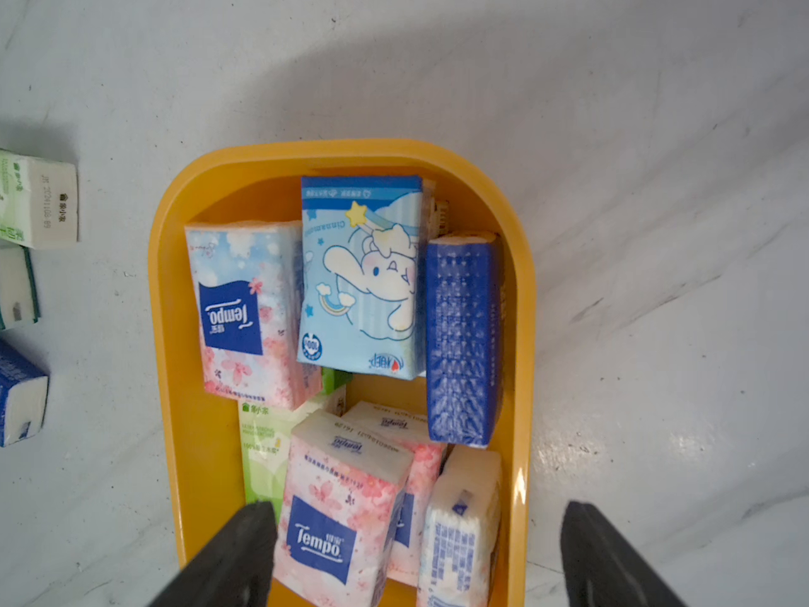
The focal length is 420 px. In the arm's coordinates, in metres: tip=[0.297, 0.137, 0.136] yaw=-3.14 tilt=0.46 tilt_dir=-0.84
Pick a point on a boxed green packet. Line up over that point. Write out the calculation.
Boxed green packet: pixel (16, 192)
Going straight down, the gripper lands at: (478, 406)
Gap right in the picture: about -0.286 m
Gap up in the picture: about 0.079 m
Picture right, in the arm's axes = (cos(yaw), sin(yaw)) = (cos(-3.14), sin(-3.14)) = (-1.000, -0.002)
Picture up, in the arm's axes = (-sin(yaw), cos(yaw)) = (0.002, -1.000)
Move = gap right * picture right + gap up * picture up = -0.286 * (-1.000, -0.002) + 0.079 * (0.002, -1.000) = (0.286, -0.078) m
Goal = tip + move = (0.297, 0.137) + (0.286, -0.078) = (0.583, 0.059) m
Distance to move = sqrt(0.286^2 + (-0.078)^2) = 0.296 m
Lined up to begin with (within 0.02 m)? 0.296 >= 0.02, so no
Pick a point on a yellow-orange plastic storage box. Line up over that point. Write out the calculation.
Yellow-orange plastic storage box: pixel (243, 183)
Going straight down, the gripper lands at: (478, 406)
Gap right in the picture: about -0.101 m
Gap up in the picture: about 0.078 m
Picture right, in the arm's axes = (cos(yaw), sin(yaw)) = (cos(-3.14), sin(-3.14)) = (-1.000, -0.002)
Picture up, in the arm's axes = (-sin(yaw), cos(yaw)) = (0.002, -1.000)
Move = gap right * picture right + gap up * picture up = -0.101 * (-1.000, -0.002) + 0.078 * (0.002, -1.000) = (0.101, -0.078) m
Goal = tip + move = (0.297, 0.137) + (0.101, -0.078) = (0.398, 0.059) m
Distance to move = sqrt(0.101^2 + (-0.078)^2) = 0.128 m
Lined up to begin with (within 0.02 m)? 0.128 >= 0.02, so no
